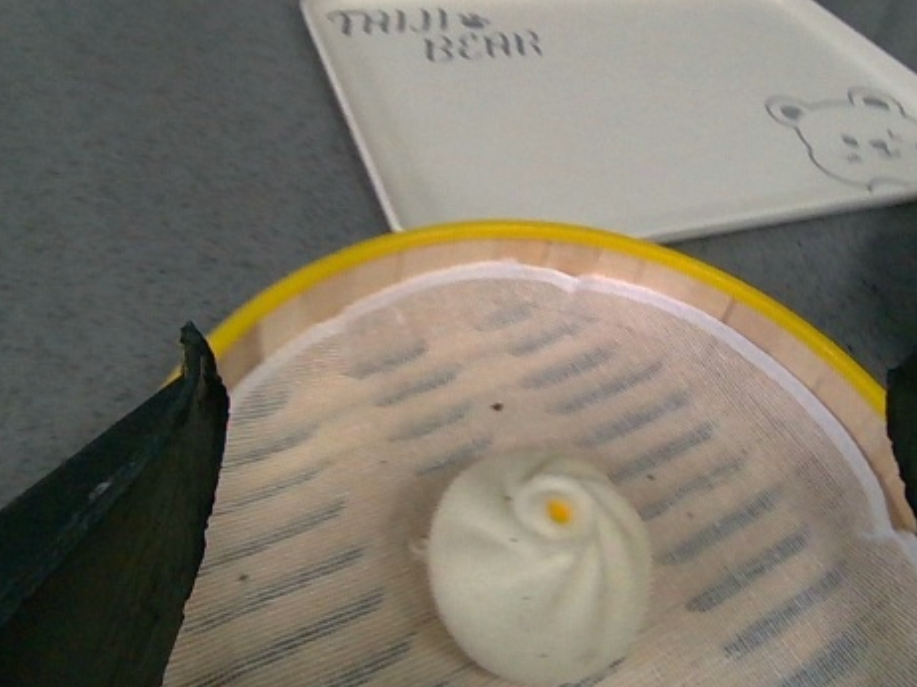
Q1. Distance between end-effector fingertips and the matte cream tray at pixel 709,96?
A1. 16.9 inches

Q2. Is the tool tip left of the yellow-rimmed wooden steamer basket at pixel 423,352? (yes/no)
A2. no

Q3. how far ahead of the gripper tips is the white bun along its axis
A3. 1.7 inches

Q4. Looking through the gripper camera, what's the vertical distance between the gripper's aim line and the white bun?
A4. down 3.6 inches

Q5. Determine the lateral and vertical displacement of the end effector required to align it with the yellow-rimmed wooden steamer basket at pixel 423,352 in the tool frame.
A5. left 1.1 inches, then down 4.0 inches

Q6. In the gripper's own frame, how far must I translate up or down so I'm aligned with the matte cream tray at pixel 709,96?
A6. down 4.2 inches

